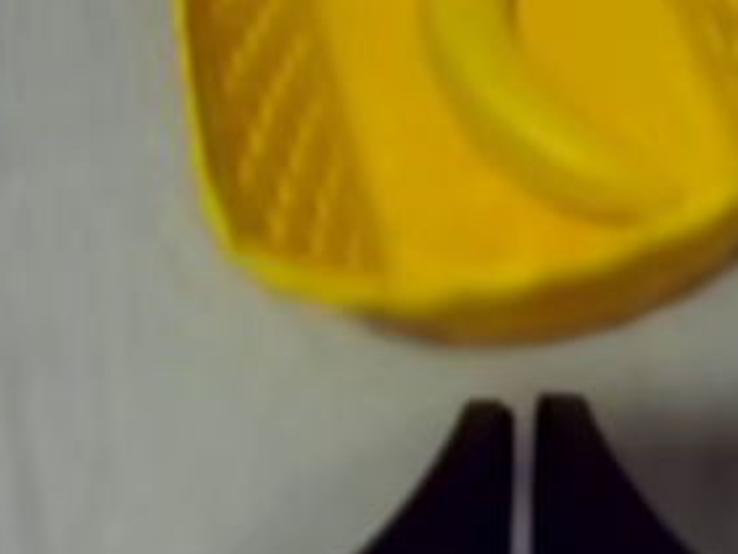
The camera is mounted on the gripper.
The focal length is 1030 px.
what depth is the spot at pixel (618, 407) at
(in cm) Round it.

The depth is 32 centimetres.

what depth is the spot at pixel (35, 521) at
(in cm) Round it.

The depth is 35 centimetres.

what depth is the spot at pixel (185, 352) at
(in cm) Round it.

The depth is 36 centimetres.

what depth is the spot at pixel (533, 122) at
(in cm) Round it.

The depth is 34 centimetres.

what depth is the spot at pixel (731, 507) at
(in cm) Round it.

The depth is 30 centimetres.

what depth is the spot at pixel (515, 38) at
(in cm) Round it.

The depth is 36 centimetres.

